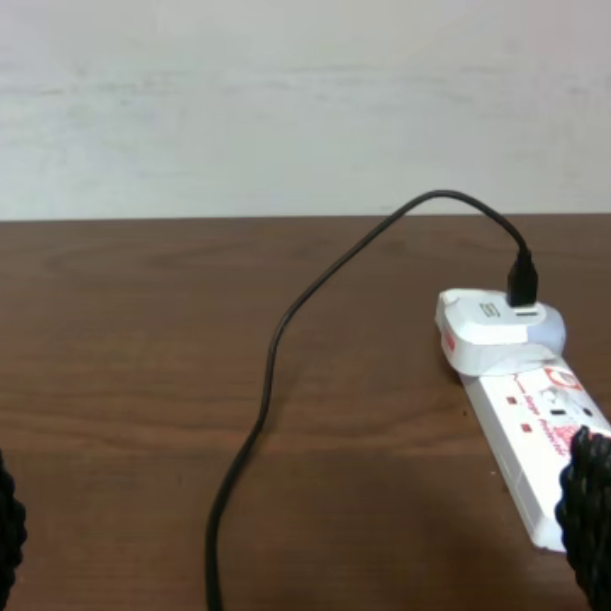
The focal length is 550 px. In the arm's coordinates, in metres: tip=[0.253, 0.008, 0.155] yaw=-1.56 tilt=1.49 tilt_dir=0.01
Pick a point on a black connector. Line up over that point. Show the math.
Black connector: pixel (523, 282)
Going straight down, the gripper lands: below the image
Gap right in the image: about 0.146 m
Gap up in the image: about 0.232 m
Image right, in the arm's axes = (cos(yaw), sin(yaw)) = (cos(-1.56), sin(-1.56)) = (0.011, -1.000)
Image up, in the arm's axes = (-sin(yaw), cos(yaw)) = (1.000, 0.011)
Move = gap right * image right + gap up * image up = 0.146 * (0.011, -1.000) + 0.232 * (1.000, 0.011) = (0.234, -0.143) m
Target = tip + move = (0.253, 0.008) + (0.234, -0.143) = (0.487, -0.135) m
Length of the move = sqrt(0.234^2 + (-0.143)^2) = 0.274 m
Lined up to begin with (within 0.02 m)? 0.274 >= 0.02, so no
